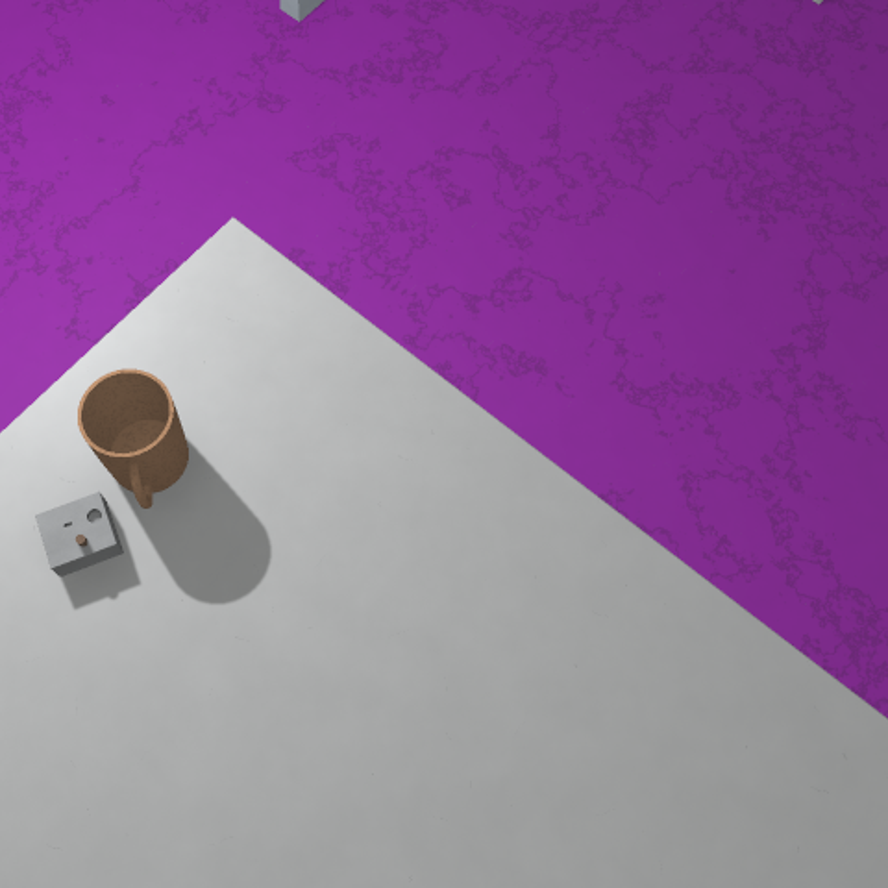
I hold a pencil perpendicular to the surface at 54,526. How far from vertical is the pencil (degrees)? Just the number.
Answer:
1
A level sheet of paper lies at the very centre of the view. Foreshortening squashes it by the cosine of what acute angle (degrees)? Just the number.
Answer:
22
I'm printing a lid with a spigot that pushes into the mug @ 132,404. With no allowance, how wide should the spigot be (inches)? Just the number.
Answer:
4
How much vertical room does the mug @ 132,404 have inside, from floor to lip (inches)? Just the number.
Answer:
5
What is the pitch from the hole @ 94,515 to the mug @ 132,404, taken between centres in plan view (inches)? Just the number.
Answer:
4
